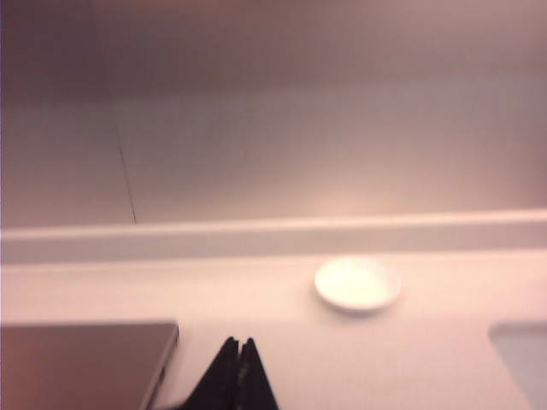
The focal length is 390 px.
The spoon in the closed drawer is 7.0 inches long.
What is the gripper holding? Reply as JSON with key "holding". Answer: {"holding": null}
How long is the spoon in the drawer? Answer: 7.0 inches
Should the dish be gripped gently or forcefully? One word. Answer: Gently
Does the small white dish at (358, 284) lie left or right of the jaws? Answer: Right
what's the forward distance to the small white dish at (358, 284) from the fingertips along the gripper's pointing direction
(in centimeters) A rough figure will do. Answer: ~31 centimetres
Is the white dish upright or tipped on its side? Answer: The white dish is sitting upright.
